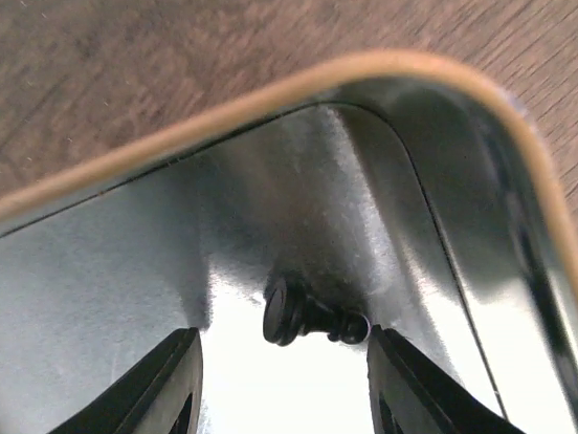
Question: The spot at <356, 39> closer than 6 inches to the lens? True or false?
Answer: True.

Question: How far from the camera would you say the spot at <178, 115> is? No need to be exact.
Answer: About 4 inches.

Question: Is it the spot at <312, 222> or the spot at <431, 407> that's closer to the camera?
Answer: That would be the spot at <431, 407>.

